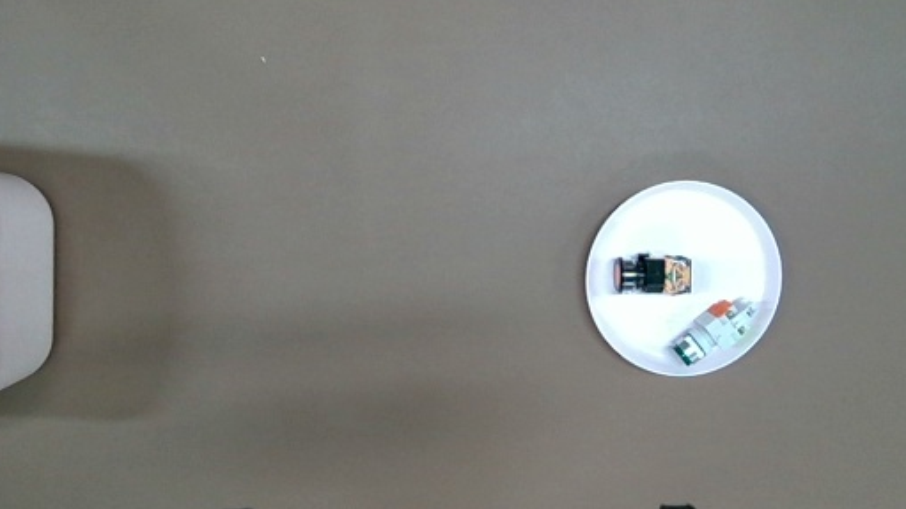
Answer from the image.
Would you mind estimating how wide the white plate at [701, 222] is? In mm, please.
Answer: 185 mm
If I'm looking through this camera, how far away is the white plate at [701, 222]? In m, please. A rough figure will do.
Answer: 0.65 m
